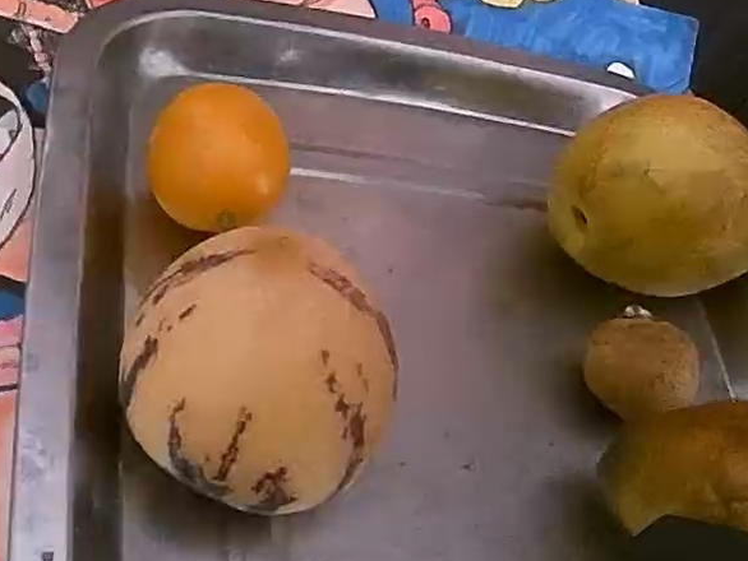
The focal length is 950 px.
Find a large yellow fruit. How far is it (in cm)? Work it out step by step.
Location: (261, 364)
Edge pixels: (188, 484), (335, 251)
Size in the image = √((335 − 188)² + (484 − 251)²) = 275 px
Real size ≈ 4.9 cm
Depth = focal length × real size / size in the image = 950 × 4.9 / 275 = 16.9 cm
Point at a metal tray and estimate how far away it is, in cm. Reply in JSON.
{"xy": [423, 139], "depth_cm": 25.8}
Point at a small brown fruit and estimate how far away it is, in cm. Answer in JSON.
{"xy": [643, 364], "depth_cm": 21.3}
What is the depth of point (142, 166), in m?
0.224
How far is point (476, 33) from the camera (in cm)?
28.0
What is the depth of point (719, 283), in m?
0.234
